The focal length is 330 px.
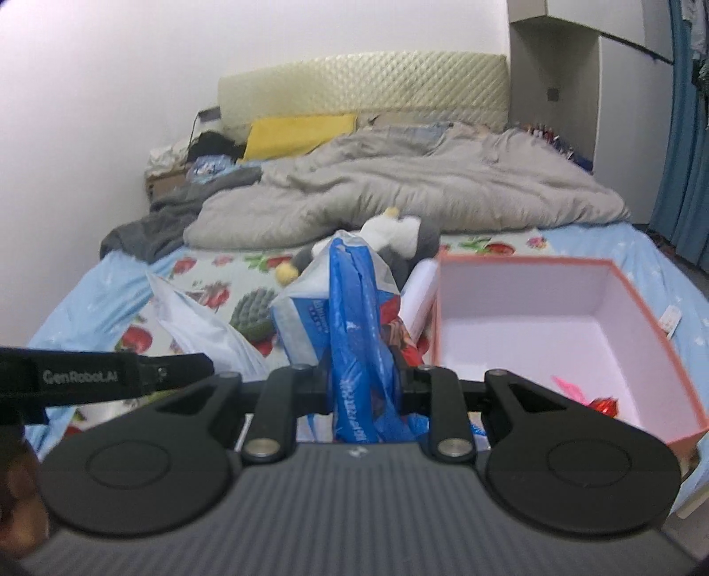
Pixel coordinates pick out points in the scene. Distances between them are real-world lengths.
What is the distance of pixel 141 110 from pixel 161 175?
0.481m

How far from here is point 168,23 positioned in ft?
4.830

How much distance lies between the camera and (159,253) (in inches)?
32.35

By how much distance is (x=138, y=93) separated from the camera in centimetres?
148.3

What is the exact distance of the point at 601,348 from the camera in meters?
0.422

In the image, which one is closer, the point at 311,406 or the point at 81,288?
the point at 311,406

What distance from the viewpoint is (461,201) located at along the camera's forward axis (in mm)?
753

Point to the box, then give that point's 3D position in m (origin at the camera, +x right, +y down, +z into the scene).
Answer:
(554, 319), at (0.339, 0.080, 0.499)

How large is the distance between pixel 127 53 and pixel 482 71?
7.282ft

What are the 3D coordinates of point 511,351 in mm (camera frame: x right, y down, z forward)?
(233, 119, 460)

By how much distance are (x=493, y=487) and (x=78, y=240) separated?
72.70 inches

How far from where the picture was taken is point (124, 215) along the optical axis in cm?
154.4

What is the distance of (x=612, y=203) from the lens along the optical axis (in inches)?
31.42

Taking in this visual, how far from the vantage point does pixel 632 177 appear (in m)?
1.536

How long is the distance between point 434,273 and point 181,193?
105.1 cm

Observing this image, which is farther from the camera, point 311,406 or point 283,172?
point 283,172

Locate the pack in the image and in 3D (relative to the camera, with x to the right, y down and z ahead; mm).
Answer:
(355, 319), at (-2, 18, 126)

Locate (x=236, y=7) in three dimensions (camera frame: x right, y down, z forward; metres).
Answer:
(-0.800, -1.730, 1.495)

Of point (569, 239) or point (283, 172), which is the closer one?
point (569, 239)
